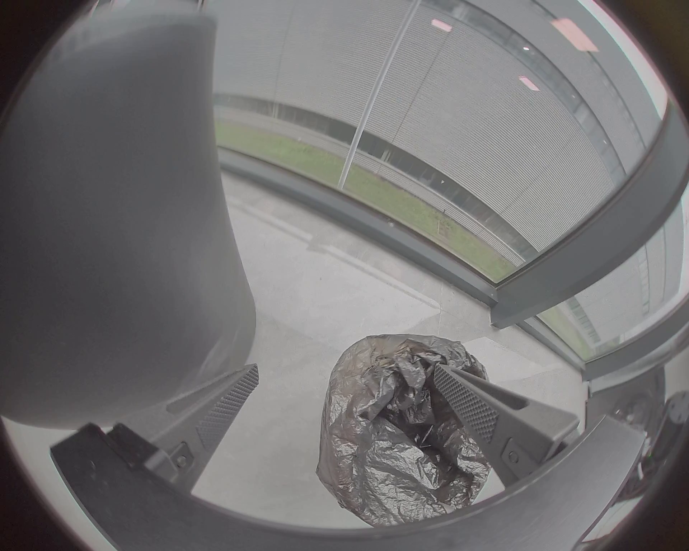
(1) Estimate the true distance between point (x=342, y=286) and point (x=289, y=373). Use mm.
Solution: 232 mm.
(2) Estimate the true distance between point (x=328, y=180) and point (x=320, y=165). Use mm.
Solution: 53 mm.
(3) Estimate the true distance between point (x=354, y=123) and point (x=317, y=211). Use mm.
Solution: 272 mm.
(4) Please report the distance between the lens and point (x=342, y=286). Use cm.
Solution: 45.7 cm.
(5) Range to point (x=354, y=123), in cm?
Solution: 40.1 cm.
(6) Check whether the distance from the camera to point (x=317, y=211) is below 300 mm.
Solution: No.
